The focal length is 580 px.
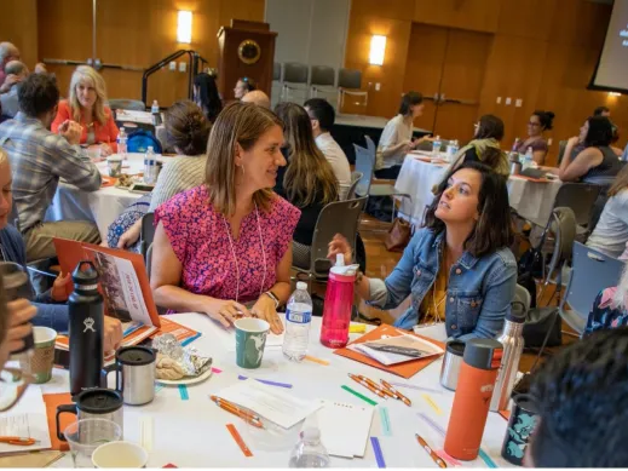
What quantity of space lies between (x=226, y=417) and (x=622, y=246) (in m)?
3.64

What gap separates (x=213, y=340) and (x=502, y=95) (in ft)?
36.7

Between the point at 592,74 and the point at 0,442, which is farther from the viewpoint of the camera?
the point at 592,74

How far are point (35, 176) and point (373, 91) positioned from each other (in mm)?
8586

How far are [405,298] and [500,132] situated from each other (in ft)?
11.8

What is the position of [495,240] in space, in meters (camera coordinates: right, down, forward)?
(0.69, 0.02, 2.17)

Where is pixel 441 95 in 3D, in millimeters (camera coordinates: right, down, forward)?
(2604, -2875, 11677)

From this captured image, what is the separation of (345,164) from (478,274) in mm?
2769

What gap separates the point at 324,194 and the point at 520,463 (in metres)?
2.45

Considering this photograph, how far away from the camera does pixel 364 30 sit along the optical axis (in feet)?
35.7

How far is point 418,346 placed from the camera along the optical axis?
1.82 meters

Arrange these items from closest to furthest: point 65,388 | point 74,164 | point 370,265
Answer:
1. point 65,388
2. point 74,164
3. point 370,265

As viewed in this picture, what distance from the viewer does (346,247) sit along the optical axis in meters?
1.92

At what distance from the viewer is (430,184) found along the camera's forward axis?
19.3ft

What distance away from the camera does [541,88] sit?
11725 mm

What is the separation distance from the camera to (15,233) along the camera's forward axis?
91.6 inches

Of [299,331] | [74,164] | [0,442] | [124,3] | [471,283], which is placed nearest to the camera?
[0,442]

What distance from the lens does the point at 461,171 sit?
7.60 feet

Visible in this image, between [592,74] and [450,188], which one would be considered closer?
[450,188]

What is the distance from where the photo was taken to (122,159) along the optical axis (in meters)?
4.59

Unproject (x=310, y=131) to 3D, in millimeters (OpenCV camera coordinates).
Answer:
(-20, -663, 3693)

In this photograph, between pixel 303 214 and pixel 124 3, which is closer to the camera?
pixel 303 214

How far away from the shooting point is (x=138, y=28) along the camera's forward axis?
10551 mm
